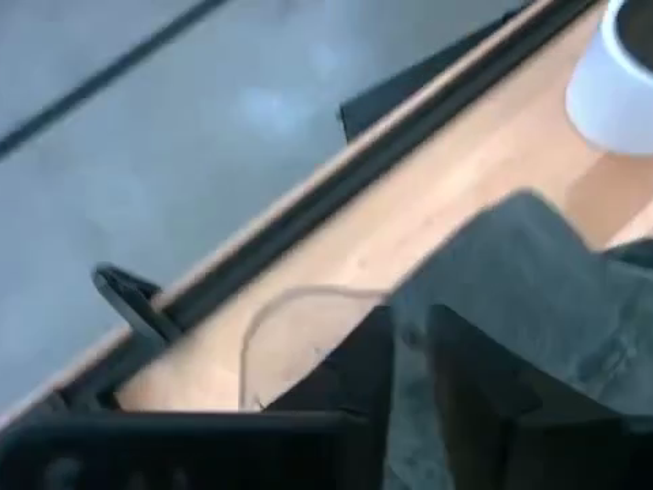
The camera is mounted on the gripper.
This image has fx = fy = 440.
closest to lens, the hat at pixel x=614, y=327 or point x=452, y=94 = the hat at pixel x=614, y=327
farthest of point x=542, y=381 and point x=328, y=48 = point x=328, y=48
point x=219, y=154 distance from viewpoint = 4.7 ft
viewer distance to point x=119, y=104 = 5.1 ft
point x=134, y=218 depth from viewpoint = 4.6 ft
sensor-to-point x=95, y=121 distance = 5.1 ft
